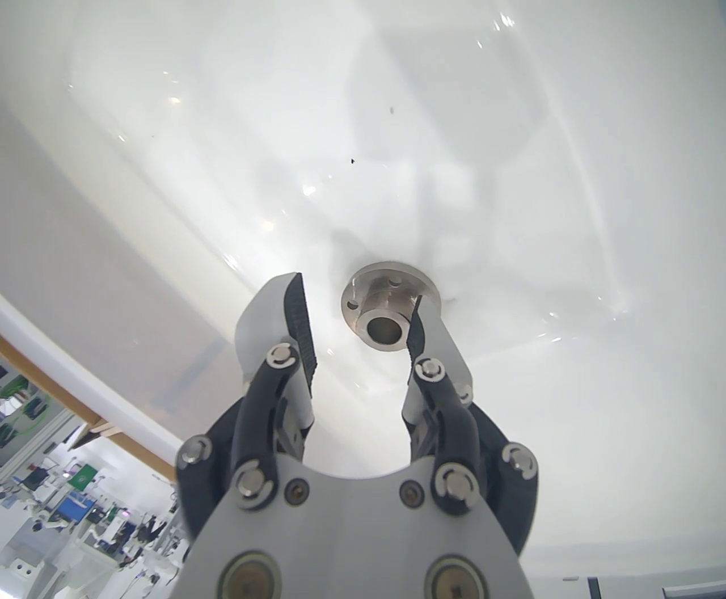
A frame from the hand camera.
Straight-line distance, the metal flange located at column 388, row 307 to point column 624, row 118: 0.112 meters.
The depth of the metal flange located at column 388, row 307 is 0.131 meters.
The distance between the lens and point column 397, row 546 is 0.050 meters.
From where the picture was taken, point column 453, row 586 is about 0.045 meters away.
The vector from point column 528, row 501 to point column 397, row 546 has a length of 0.035 meters.
From the viewpoint of this photo, point column 624, row 118 is 0.084 meters away.
In camera coordinates, point column 455, row 248 has a depth of 0.129 meters.
The Euclidean distance from point column 621, row 545 to point column 455, row 248 measures 0.396 meters.
